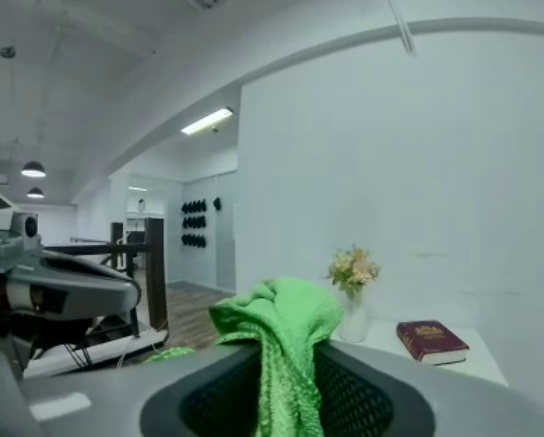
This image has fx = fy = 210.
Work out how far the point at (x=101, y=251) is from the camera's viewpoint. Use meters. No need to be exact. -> Around 1.52 meters.
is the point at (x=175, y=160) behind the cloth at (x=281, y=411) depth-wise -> Yes.
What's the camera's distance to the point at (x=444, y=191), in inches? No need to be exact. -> Around 26 inches.
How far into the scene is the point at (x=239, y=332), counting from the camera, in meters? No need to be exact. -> Around 0.10 meters.
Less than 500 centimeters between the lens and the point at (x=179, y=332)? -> Yes.
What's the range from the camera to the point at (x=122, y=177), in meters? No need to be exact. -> Around 3.83 meters.
